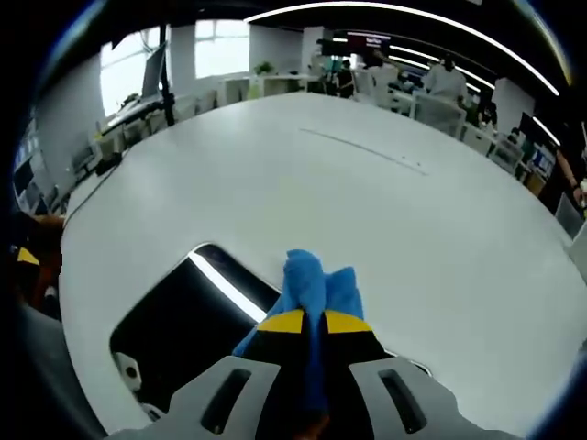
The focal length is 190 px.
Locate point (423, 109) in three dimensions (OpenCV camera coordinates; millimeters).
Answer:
(922, -885, 1084)

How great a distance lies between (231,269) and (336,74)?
4112mm

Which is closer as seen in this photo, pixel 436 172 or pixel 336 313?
pixel 336 313

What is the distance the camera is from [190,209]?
0.20m

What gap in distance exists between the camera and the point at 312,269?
118 millimetres

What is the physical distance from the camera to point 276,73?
127.32 inches

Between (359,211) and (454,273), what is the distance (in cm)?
13.0

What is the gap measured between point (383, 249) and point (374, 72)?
1943mm

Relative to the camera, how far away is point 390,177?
0.27 m

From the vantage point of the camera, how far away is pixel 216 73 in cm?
327.6

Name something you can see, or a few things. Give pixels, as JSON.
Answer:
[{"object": "mirror", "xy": [179, 316]}]

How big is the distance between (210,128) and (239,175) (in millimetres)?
283

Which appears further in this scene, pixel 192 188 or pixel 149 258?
pixel 192 188

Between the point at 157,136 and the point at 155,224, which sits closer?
the point at 155,224

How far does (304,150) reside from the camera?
0.32 m

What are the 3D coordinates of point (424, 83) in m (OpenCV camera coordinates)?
(1.284, -1.496, 1.344)

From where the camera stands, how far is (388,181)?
0.27 meters

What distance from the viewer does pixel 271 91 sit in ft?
9.72
